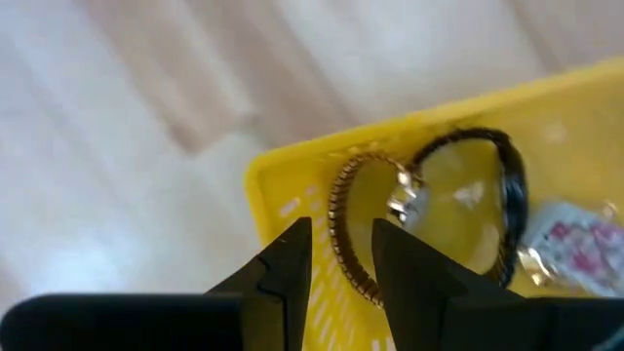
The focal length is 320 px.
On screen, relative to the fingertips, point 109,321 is lower.
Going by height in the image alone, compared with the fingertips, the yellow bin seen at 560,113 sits higher.
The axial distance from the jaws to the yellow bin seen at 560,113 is 0.039m.
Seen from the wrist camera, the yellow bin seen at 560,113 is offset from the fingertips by 0.095m to the right.
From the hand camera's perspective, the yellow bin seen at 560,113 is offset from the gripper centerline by 0.034m up.
